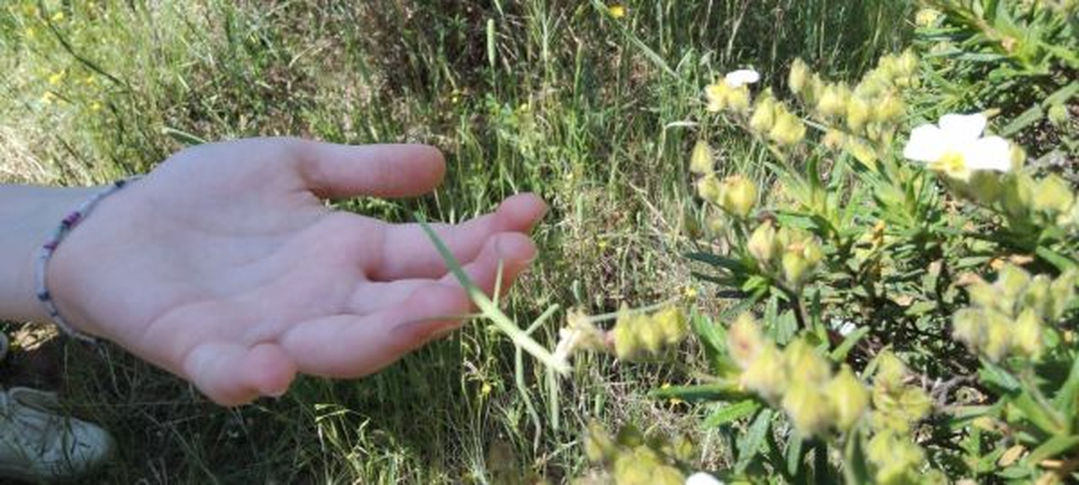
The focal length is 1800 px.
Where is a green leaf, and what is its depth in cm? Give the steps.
Position in the image: (702, 392)
Edges: (648, 394), (750, 394)
Size in pixels = 750 - 648 = 102 px
Physical size: about 3.2 cm
Distance = focal length * physical size / size in pixels = 1800 * 3.2 / 102 = 56.5 cm
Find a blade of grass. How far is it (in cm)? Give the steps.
Position in the image: (491, 306)
Edges: (414, 214), (560, 372)
Size in pixels = sqrt((560 - 414)^2 + (372 - 214)^2) = 215 px
Physical size: about 7.0 cm
Distance = focal length * physical size / size in pixels = 1800 * 7.0 / 215 = 58.6 cm
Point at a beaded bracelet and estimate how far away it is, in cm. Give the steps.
Position in the image: (54, 245)
Edges: (49, 317), (117, 180)
Size in pixels = sqrt((117 - 49)^2 + (317 - 180)^2) = 153 px
Physical size: about 6.2 cm
Distance = focal length * physical size / size in pixels = 1800 * 6.2 / 153 = 72.9 cm
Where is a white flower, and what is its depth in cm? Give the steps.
Position in the image: (959, 148)
Edges: (907, 142), (1009, 153)
Size in pixels = sqrt((1009 - 907)^2 + (153 - 142)^2) = 103 px
Physical size: about 3.2 cm
Distance = focal length * physical size / size in pixels = 1800 * 3.2 / 103 = 55.9 cm
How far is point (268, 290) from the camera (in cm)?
67.1
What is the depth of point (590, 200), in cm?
93.5
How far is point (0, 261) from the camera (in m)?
0.744
